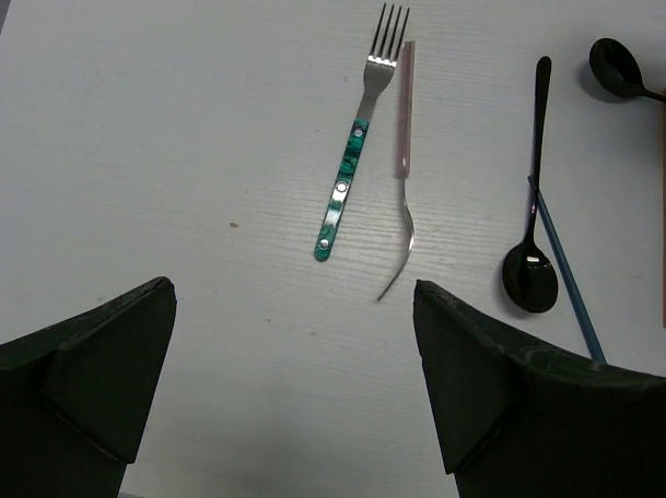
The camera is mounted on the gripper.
Operator: The pale-handled utensil at (409, 47) sits on which side of the fingers, left or right?
Robot: right
Operator: What is the distance that the fingertips are from the blue stick at (584, 320)?
Robot: 259 mm
Operator: Along the approach direction, how far must the gripper still advance to reach the teal-handled silver fork at (380, 66)?
Robot: 255 mm
Operator: Do we move right or left to line up with the black spoon at (614, 66)?
Robot: right
Operator: Left or right of the claw is the teal-handled silver fork at (380, 66)?
Robot: right
